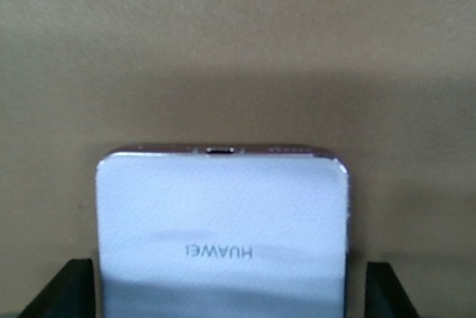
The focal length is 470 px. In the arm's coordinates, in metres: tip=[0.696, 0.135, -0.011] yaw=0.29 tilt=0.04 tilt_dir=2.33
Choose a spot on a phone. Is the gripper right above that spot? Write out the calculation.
Phone: at (220, 271)
Going straight down, the gripper lands at: (234, 273)
Offset right in the image ≈ -0.003 m
Offset up in the image ≈ 0.011 m
Image right, in the arm's axes = (cos(yaw), sin(yaw)) = (cos(0.29), sin(0.29)) = (0.958, 0.286)
Image up, in the arm's axes = (-sin(yaw), cos(yaw)) = (-0.286, 0.958)
Move = offset right × image right + offset up × image up = -0.003 × (0.958, 0.286) + 0.011 × (-0.286, 0.958) = (-0.006, 0.010) m
Goal = tip + move = (0.696, 0.135) + (-0.006, 0.010) = (0.690, 0.145) m
Distance to move = √((-0.006)² + 0.010²) = 0.012 m
Lined up (within 0.02 m)? 0.012 < 0.02, so yes
